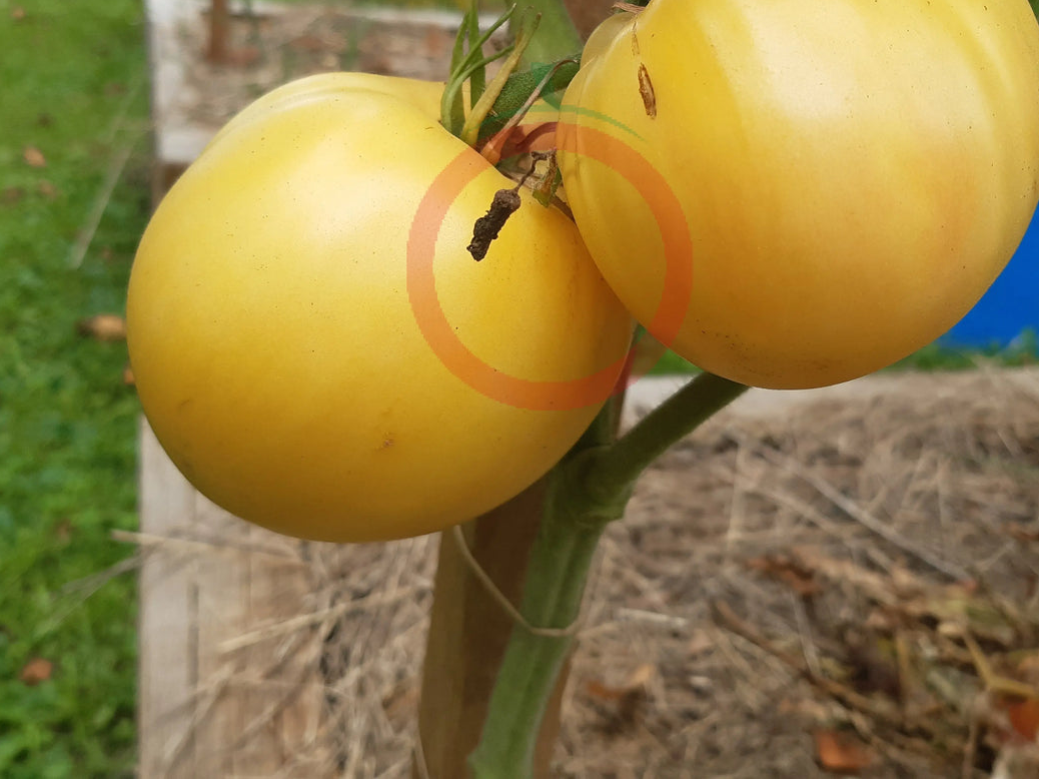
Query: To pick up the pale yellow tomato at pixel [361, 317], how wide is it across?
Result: 8.2 centimetres.
